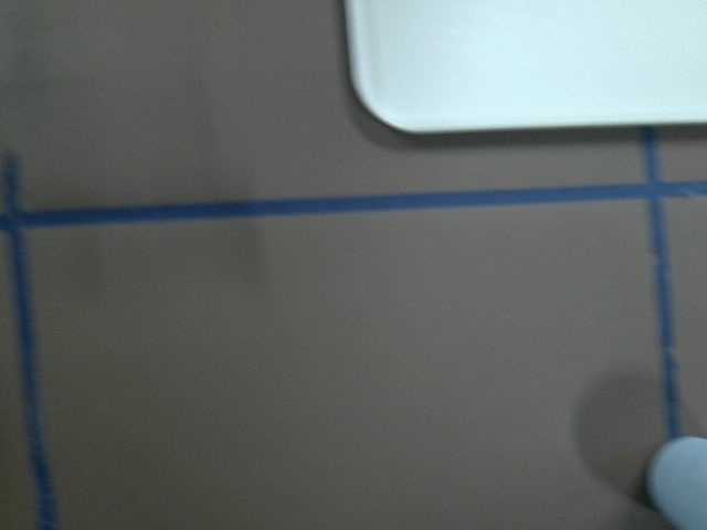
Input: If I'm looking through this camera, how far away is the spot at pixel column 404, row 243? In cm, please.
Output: 32.0 cm
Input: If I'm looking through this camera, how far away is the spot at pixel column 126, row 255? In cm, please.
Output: 30.6 cm
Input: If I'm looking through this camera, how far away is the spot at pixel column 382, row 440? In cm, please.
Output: 31.9 cm
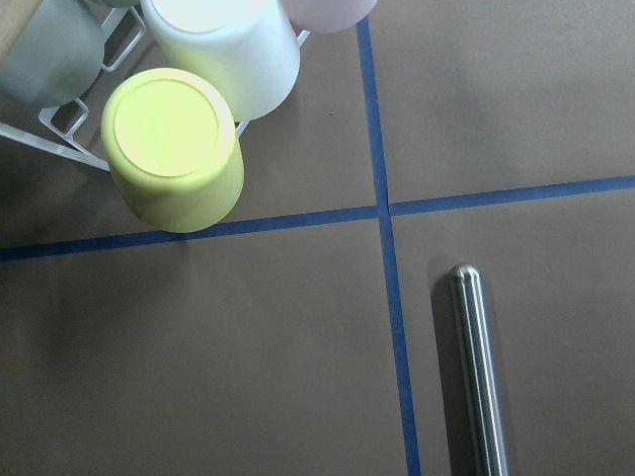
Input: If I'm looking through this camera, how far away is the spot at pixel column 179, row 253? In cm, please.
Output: 36.0 cm
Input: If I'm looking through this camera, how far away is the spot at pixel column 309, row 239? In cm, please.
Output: 36.0 cm
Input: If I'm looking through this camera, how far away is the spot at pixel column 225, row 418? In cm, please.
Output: 35.7 cm
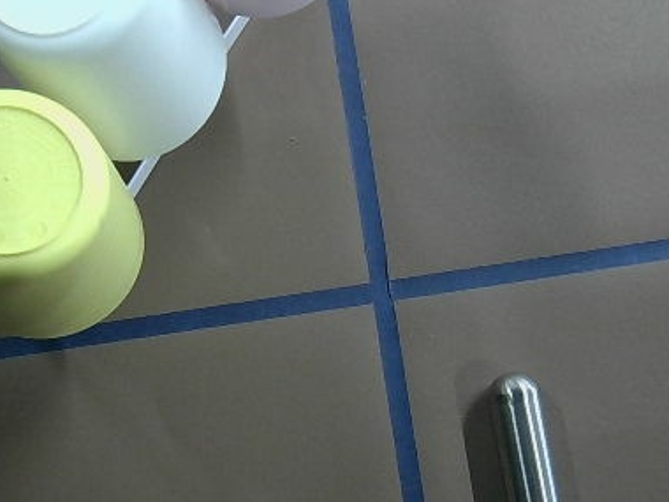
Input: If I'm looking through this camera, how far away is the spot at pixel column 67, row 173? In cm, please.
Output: 23.8 cm
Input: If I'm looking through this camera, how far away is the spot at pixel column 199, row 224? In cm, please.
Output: 39.0 cm
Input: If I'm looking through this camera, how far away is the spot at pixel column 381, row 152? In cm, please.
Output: 39.5 cm
